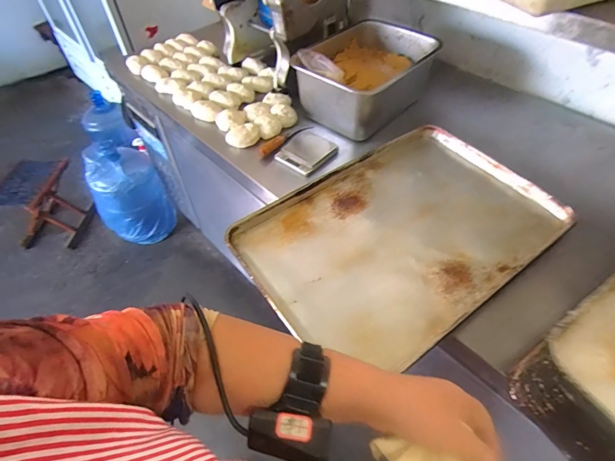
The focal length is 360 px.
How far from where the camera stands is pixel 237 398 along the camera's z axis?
1.033ft

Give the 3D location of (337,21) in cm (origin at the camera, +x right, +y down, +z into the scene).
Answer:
(8.7, -60.8, 104.8)

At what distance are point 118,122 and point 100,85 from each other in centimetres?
72.6

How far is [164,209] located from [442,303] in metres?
1.358

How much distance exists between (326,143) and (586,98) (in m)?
0.738

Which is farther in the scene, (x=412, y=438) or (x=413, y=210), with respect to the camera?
(x=413, y=210)

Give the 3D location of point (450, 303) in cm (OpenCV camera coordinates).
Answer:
(24.9, 12.7, 62.9)

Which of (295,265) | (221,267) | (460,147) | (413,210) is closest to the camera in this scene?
(295,265)

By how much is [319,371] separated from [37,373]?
20.9 cm

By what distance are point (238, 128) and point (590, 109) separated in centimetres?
96.2

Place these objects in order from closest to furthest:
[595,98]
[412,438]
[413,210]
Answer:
[412,438] < [413,210] < [595,98]

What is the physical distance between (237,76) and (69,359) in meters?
1.043

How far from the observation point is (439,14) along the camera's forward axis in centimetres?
112.6

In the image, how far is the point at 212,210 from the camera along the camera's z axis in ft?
4.811

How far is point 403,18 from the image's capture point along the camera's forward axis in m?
1.253

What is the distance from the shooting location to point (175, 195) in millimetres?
1549

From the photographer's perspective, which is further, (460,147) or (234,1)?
(234,1)

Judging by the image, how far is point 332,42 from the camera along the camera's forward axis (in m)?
0.993

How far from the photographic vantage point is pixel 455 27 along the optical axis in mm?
1129

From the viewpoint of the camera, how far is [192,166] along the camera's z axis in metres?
1.301

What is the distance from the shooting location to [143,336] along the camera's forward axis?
11.38 inches

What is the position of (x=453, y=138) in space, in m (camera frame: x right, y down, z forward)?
(0.363, -0.228, 0.894)

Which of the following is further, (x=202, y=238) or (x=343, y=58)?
(x=202, y=238)
